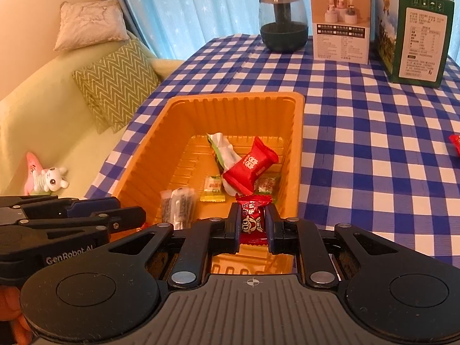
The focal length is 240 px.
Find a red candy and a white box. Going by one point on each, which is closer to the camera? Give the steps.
Red candy: at (243, 175), depth ≈ 28.2 cm
White box: at (340, 5), depth ≈ 40.8 cm
Comparison: 28.2 < 40.8
Answer: red candy
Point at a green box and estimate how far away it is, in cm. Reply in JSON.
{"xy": [414, 19], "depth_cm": 30.7}
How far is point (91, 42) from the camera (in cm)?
94.9
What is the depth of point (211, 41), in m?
0.73
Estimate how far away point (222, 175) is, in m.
0.29
